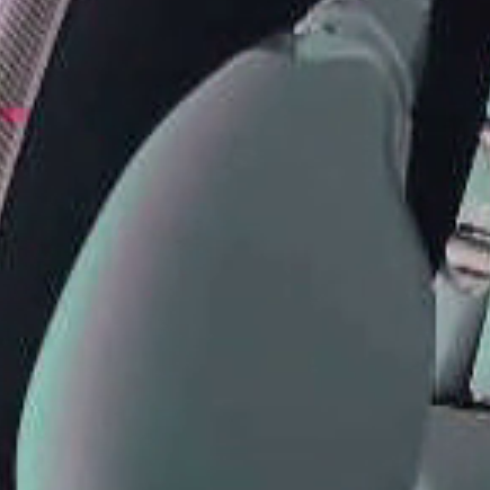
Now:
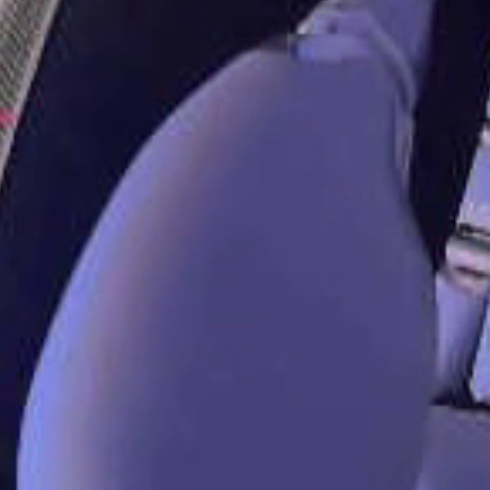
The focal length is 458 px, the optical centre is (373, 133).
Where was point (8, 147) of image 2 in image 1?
[18, 144]
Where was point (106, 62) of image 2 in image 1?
[115, 61]
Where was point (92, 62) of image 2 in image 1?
[102, 61]
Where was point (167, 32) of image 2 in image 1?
[176, 32]
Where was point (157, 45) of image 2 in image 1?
[166, 46]
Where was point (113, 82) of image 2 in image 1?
[122, 81]
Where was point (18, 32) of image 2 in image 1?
[28, 29]
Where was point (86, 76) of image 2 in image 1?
[95, 74]
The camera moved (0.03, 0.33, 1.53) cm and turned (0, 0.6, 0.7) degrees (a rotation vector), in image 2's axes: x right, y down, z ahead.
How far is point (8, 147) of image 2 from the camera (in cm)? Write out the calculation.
Same point in image 1: (18, 144)
Lens distortion: too large to triangulate
Depth by eye ~ 104.9 cm
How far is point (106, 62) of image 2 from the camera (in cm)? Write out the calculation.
Same point in image 1: (115, 61)
Lens distortion: too large to triangulate
Depth by eye ~ 99.2 cm
